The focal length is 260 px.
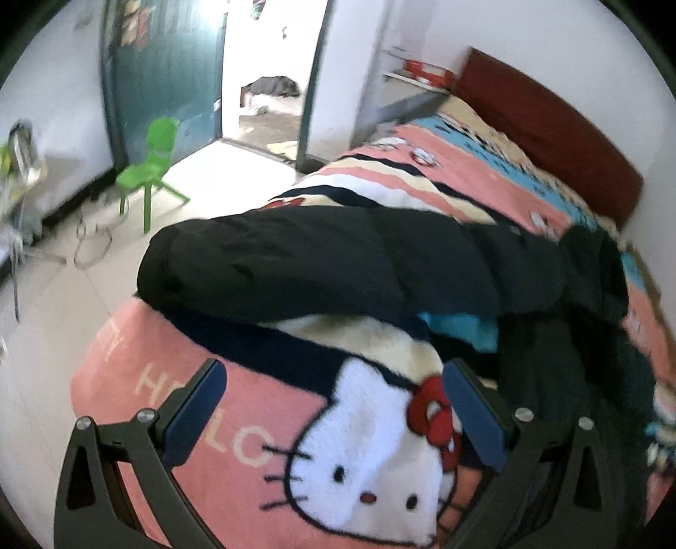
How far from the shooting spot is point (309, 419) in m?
0.152

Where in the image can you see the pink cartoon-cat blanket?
(243, 403)

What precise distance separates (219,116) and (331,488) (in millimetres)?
1996

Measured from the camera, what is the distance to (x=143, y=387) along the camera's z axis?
0.143m

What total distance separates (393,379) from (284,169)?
1.470 meters

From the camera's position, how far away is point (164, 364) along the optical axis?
161mm

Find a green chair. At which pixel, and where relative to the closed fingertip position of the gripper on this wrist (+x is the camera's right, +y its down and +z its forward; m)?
[154,169], offset (-0.808, -0.554, 0.744)

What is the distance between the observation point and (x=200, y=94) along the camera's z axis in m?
1.129

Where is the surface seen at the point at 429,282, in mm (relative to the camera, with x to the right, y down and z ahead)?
(84, -2, 220)

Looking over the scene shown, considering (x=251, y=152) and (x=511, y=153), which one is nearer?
(x=511, y=153)

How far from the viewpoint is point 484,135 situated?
1054 millimetres

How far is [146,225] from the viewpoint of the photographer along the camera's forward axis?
902 mm

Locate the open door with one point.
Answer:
[165,76]

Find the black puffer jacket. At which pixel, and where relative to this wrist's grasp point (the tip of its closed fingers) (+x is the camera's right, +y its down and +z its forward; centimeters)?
(338, 262), offset (0.3, -5.3, 8.3)

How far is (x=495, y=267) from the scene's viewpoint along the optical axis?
9.48 inches

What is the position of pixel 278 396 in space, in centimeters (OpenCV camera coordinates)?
(-3.7, 7.3, 15.8)

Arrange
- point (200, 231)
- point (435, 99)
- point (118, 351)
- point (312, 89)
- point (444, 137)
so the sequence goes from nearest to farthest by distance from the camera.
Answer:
point (118, 351)
point (200, 231)
point (444, 137)
point (312, 89)
point (435, 99)

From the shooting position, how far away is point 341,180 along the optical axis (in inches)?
15.78

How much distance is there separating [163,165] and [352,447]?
1.278m

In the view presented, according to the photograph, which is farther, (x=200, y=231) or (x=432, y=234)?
(x=432, y=234)

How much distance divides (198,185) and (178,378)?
4.402 feet
